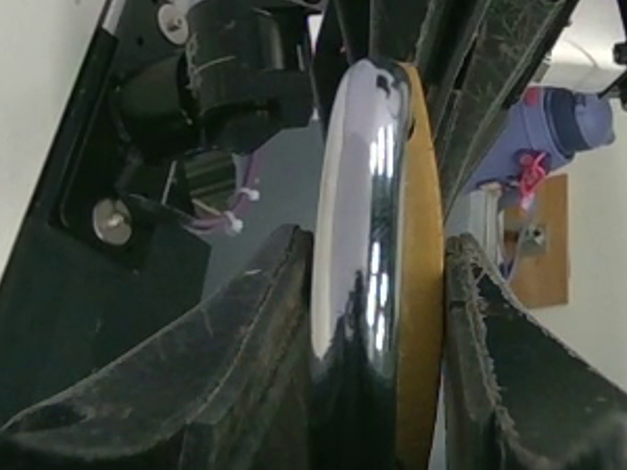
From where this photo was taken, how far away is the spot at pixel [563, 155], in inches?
Approximately 34.5 inches.

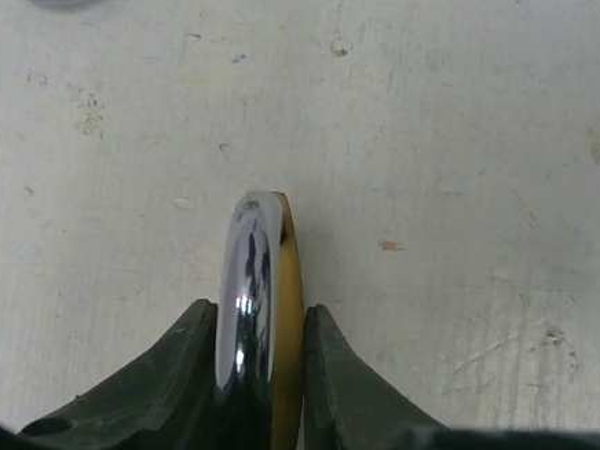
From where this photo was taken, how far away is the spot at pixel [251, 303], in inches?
Approximately 4.3 inches.

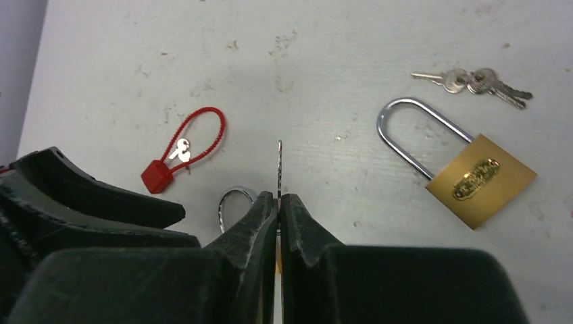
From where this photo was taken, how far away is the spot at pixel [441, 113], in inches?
Approximately 9.5 inches.

